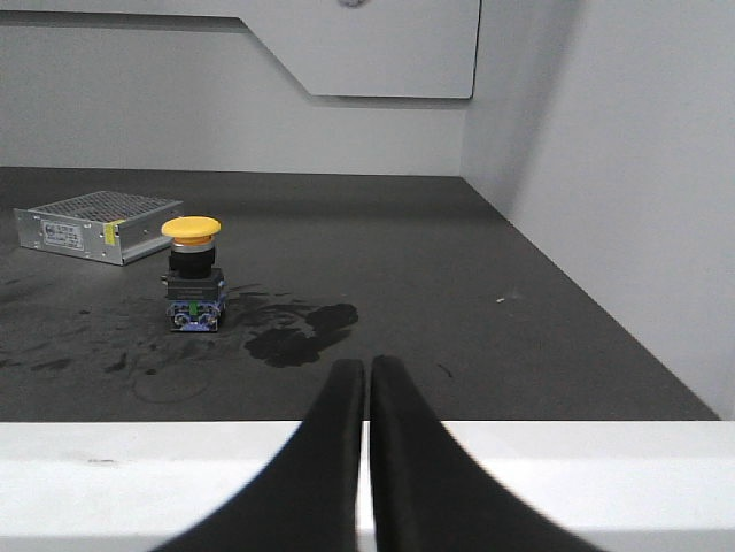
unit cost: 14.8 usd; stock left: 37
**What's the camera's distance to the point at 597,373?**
About 0.369 m.

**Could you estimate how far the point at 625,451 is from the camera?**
About 0.257 m.

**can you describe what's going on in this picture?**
a dark surface with some darker stains on it sits inside a pale grey enclosure, with a yellow-topped push button and a silver metal box on the left. the right side is mostly empty. two dark gripper fingers point in from the bottom, over a white strip along the front.

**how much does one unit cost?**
one unit costs 14.8 usd.

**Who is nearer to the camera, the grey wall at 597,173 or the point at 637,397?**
The closer one is the point at 637,397.

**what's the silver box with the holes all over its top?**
it looks like a power supply in a perforated metal case.

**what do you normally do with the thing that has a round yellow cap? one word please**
press

